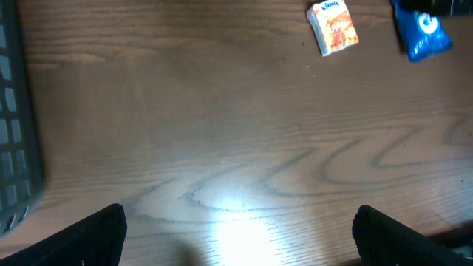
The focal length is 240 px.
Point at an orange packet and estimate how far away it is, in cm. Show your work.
Pixel: (329, 18)
Edge pixels: (314, 32), (350, 18)
Size in pixels = √((350 - 314)² + (32 - 18)²) = 39 px
Physical size ≈ 5.4 cm
Distance from the camera = focal length × physical size / size in pixels = 240 × 5.4 / 39 = 33.2 cm
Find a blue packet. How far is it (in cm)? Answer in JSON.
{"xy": [426, 39], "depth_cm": 35.8}
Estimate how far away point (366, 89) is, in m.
0.38
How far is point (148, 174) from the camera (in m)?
0.34
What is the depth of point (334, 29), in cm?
34.4
